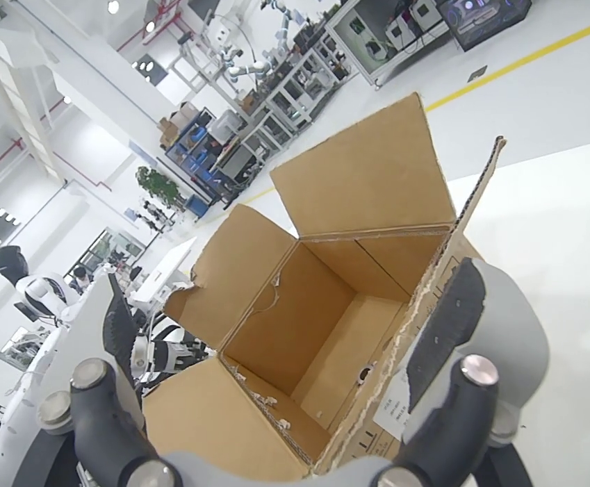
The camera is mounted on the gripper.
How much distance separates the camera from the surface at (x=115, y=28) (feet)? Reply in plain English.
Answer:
Close to 23.2 feet.
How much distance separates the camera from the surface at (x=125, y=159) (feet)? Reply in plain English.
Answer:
Close to 24.7 feet.
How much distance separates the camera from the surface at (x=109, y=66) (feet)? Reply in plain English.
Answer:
Close to 19.3 feet.
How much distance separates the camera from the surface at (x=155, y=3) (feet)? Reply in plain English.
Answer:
Close to 24.5 feet.
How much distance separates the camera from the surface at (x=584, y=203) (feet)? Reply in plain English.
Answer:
Close to 1.3 feet.
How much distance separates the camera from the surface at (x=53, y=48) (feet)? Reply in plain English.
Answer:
Close to 18.2 feet.
